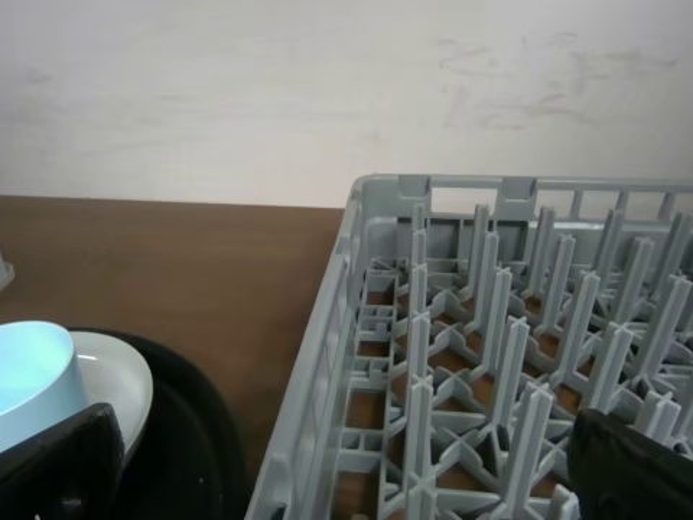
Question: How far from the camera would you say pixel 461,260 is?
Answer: approximately 45.9 cm

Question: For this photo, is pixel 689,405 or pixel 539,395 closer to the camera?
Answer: pixel 539,395

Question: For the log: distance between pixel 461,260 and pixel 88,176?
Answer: approximately 55.4 cm

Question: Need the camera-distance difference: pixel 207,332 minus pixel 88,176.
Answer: approximately -27.2 cm

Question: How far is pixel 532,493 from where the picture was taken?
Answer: approximately 25.6 cm

